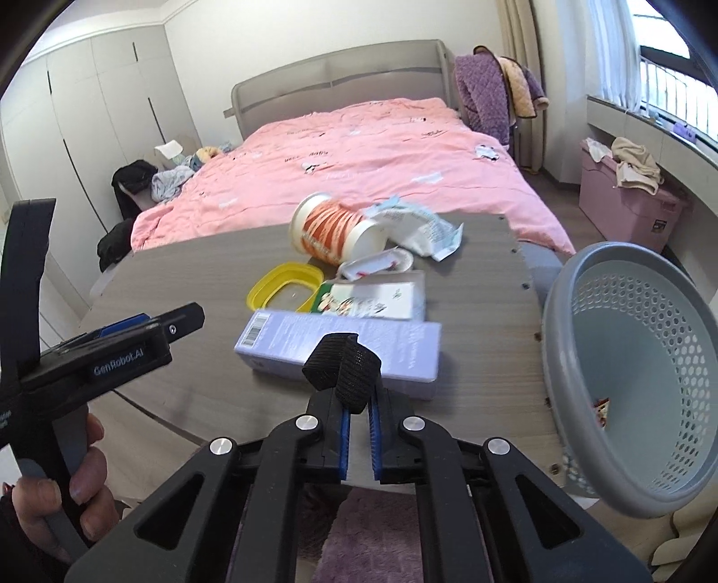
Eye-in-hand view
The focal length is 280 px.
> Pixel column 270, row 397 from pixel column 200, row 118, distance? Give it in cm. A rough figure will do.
321 cm
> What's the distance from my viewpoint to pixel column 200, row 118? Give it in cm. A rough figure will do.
209 cm
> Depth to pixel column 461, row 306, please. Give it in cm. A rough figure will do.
22 cm
